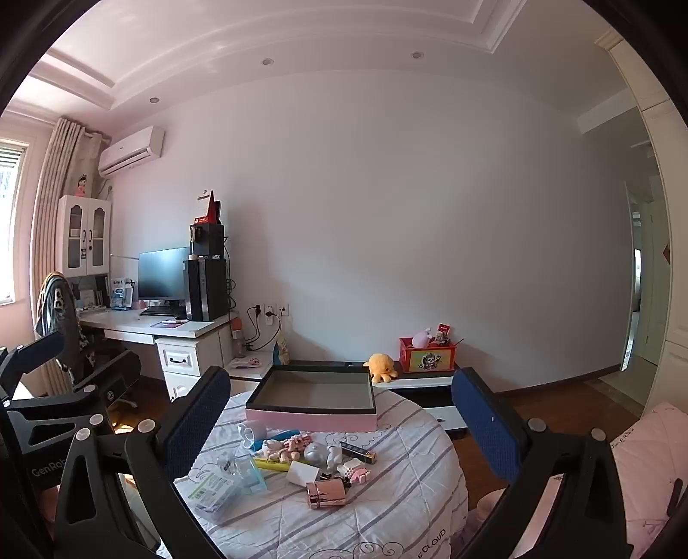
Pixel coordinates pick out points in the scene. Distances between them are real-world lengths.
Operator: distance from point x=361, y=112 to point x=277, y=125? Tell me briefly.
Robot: As the crow flies, point x=361, y=112 to point x=277, y=125 is 0.60 m.
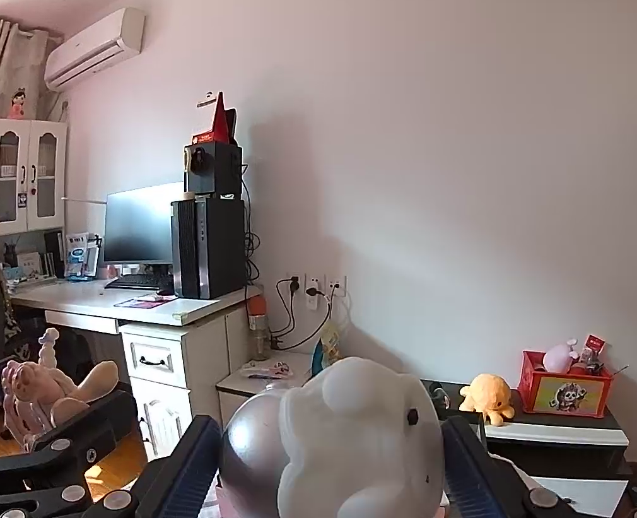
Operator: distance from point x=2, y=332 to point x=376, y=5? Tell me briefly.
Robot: As the crow flies, point x=2, y=332 to point x=376, y=5 is 2.06 m.
